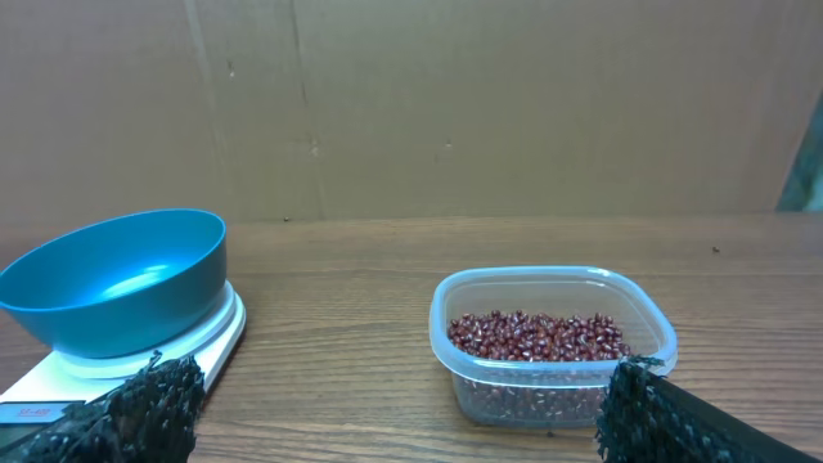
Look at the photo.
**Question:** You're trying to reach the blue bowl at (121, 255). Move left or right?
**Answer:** Hmm, left.

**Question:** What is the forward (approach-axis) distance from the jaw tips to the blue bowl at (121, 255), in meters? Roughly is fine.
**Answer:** Looks like 0.29 m.

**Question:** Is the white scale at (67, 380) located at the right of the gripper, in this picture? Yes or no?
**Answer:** no

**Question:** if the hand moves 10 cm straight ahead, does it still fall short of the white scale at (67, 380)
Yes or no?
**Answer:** yes

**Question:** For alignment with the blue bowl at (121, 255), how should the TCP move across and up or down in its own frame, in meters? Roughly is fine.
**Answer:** The gripper should go 0.29 m left and 0.13 m down.

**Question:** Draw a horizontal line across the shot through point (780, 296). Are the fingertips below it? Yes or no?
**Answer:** Yes.

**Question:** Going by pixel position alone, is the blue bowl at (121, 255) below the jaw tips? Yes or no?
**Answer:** No.

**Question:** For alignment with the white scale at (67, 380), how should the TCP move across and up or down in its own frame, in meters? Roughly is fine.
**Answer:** Shift 0.27 m left and 0.17 m down.

